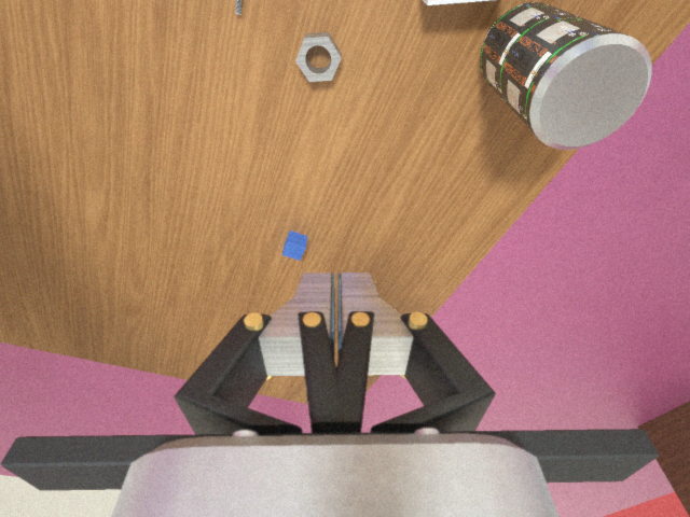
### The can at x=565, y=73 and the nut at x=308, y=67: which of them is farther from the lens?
The nut

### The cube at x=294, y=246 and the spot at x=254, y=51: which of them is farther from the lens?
The cube at x=294, y=246

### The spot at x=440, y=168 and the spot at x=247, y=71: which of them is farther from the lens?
The spot at x=440, y=168

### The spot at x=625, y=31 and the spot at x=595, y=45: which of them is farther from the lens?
The spot at x=625, y=31

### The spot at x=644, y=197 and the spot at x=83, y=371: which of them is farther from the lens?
The spot at x=83, y=371

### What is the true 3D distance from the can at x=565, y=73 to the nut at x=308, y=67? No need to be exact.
19 centimeters

